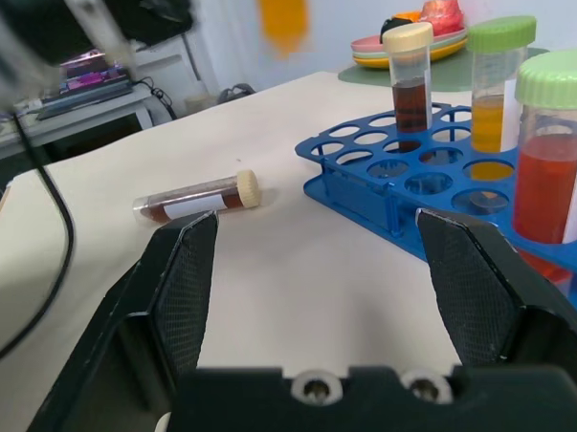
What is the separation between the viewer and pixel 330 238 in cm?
28.4

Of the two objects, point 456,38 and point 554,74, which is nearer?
point 554,74

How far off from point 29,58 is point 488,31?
0.791 feet

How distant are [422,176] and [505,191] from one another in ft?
0.16

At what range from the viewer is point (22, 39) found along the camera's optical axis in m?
0.18

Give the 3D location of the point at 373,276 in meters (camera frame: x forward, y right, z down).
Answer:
(0.241, 0.054, 0.039)

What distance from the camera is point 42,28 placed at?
0.17m

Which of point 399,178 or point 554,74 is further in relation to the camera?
point 399,178

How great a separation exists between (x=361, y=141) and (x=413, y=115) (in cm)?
7.1

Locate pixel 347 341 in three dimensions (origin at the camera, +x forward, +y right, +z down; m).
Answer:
(0.200, 0.032, 0.067)

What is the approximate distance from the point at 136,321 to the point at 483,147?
0.852 feet

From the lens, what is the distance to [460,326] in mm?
78

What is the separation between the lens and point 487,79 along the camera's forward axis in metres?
0.24

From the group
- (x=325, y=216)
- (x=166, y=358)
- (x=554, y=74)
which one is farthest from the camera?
(x=325, y=216)

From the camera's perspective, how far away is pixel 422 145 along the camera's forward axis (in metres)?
0.27

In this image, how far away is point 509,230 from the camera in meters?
0.19

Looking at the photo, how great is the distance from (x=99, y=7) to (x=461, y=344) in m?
0.20

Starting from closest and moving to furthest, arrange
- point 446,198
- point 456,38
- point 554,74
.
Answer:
point 554,74 < point 446,198 < point 456,38

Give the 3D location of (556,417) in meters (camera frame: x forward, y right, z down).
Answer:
(0.046, 0.033, 0.025)

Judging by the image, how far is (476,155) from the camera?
25.5 cm

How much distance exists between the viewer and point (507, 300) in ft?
0.20

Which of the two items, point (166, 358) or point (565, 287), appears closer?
point (166, 358)

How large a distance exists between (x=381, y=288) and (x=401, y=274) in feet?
0.06
